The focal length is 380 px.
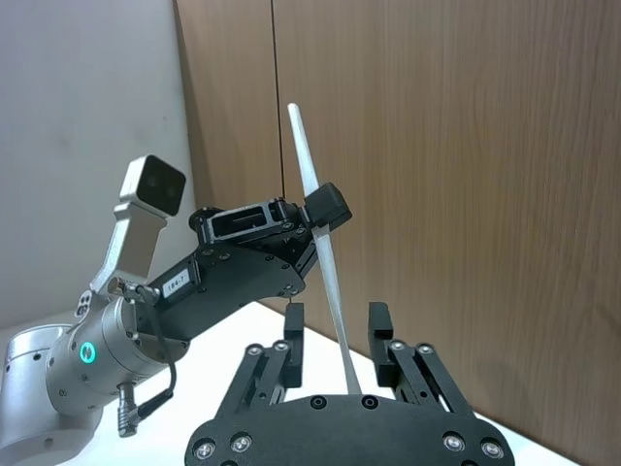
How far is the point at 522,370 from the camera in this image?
39.8cm

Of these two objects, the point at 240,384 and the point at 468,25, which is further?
the point at 468,25

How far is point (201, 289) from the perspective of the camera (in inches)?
8.40

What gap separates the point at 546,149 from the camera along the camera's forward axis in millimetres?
337

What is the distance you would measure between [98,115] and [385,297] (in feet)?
2.285

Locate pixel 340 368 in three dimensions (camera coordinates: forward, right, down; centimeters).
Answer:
(55.1, 4.0, 19.6)

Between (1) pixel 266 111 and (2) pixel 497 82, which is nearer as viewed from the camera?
(2) pixel 497 82

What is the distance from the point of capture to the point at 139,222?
29.1cm

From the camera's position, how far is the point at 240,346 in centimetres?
62.9

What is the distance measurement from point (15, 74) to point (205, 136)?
1.156ft

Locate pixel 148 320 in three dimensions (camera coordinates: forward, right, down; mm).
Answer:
(220, -95, 51)

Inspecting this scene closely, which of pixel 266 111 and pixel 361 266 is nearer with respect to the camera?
pixel 361 266

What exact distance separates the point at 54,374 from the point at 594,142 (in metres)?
0.435

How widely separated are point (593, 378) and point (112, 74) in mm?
936

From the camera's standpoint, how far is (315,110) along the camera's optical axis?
0.553 meters

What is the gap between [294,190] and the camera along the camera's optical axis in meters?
0.630

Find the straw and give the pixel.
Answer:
[306,156]

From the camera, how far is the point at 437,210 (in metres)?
0.437
